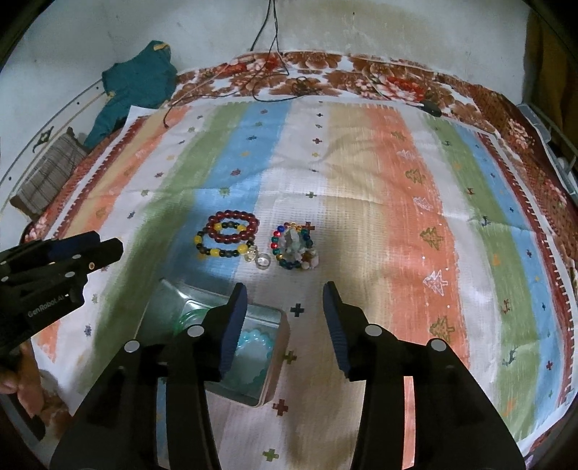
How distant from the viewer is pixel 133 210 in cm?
34.8

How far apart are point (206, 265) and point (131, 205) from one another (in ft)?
0.78

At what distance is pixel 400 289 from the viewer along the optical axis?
242 millimetres

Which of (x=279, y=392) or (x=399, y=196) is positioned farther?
(x=399, y=196)

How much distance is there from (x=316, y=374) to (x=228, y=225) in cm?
22.9

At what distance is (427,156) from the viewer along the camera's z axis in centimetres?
37.9

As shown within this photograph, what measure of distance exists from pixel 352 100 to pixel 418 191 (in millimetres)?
376

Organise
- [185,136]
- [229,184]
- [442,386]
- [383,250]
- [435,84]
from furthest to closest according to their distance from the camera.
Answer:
1. [435,84]
2. [185,136]
3. [229,184]
4. [383,250]
5. [442,386]

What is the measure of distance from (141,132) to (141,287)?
0.57m

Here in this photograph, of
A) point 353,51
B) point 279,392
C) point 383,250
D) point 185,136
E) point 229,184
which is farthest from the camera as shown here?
point 353,51

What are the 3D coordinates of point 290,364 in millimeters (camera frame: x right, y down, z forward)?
(2, 134, 205)

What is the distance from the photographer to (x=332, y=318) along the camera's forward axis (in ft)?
0.32

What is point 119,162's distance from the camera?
1.542 feet

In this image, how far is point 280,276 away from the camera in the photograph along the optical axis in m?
0.27

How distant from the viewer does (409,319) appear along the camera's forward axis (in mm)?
219

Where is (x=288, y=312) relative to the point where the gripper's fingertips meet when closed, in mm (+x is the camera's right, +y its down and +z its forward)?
(-2, 49, 113)

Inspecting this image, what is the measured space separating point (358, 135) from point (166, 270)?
0.44 m

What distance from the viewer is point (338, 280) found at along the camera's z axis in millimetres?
256

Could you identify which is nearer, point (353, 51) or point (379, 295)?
point (379, 295)

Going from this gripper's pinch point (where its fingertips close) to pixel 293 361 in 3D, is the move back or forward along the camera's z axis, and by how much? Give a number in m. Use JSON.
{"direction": "forward", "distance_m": 0.078}

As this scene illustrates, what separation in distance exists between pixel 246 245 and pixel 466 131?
0.70 m

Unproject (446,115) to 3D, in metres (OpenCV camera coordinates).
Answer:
(0.499, -0.382, 0.493)

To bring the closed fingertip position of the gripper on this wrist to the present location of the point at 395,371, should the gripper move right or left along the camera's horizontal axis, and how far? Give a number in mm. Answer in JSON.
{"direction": "right", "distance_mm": 33}

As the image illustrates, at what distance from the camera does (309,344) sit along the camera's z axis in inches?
8.55

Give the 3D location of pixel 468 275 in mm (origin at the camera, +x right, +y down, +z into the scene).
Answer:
(257, 56, 237)

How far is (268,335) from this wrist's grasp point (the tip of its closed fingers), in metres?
0.12

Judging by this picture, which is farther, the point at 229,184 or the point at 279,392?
the point at 229,184
